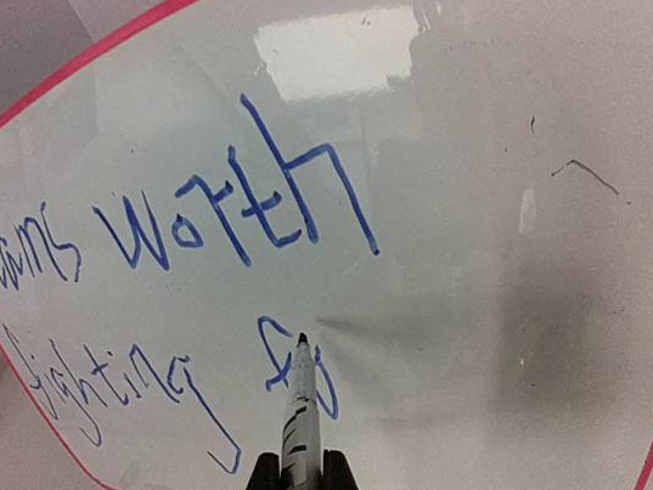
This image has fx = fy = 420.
viewer distance to the slim white-bodied marker at (298,415) (meters) = 0.106
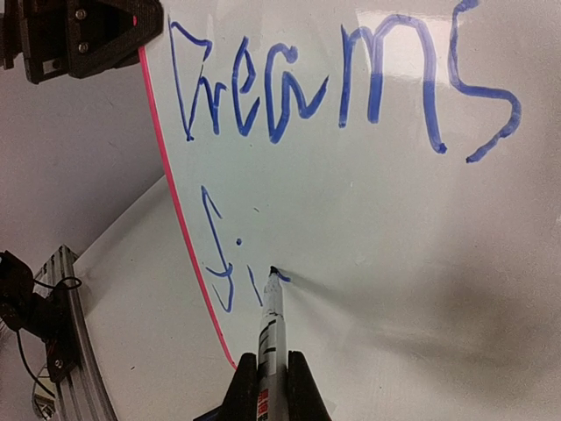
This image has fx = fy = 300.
viewer distance to the surface at (145,309) (meters) = 0.367
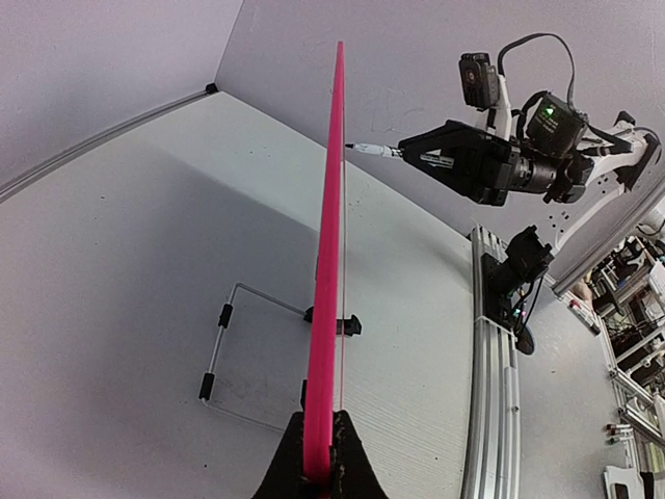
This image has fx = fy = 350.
viewer distance to the surface at (331,442) (meters) = 0.073
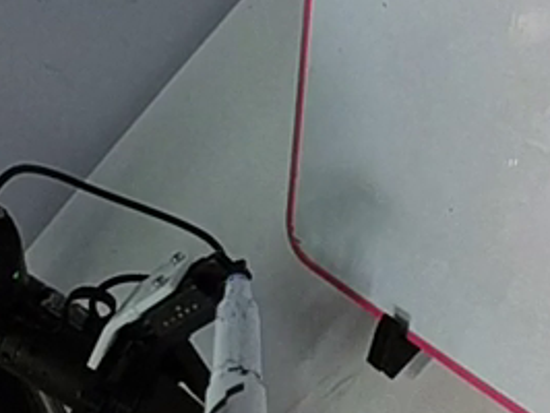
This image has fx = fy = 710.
viewer distance to the surface at (546,149) (meters) = 0.296
